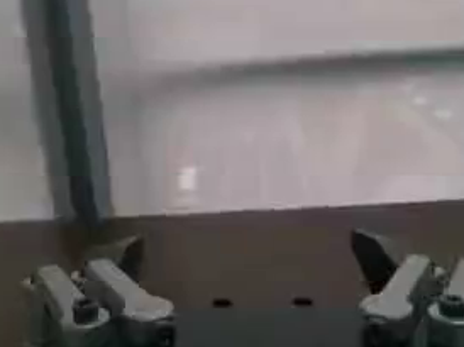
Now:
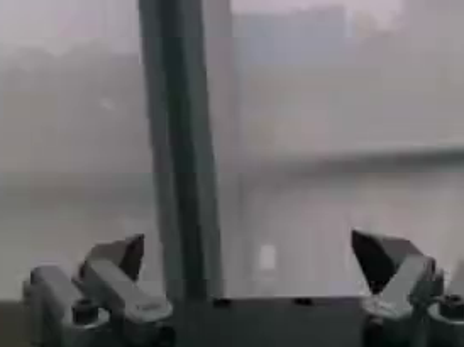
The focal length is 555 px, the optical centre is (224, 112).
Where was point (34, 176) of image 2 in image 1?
out of view
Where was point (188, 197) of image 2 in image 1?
[73, 110]
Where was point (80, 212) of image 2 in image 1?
out of view
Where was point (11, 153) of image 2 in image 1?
out of view
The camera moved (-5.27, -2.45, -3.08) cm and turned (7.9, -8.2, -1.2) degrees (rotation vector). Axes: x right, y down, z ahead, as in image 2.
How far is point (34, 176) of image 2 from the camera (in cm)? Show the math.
In image 1: out of view, so can't triangulate
Estimated depth ≈ 92.7 cm
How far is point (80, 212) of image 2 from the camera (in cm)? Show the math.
In image 1: out of view, so can't triangulate
Estimated depth ≈ 92.6 cm
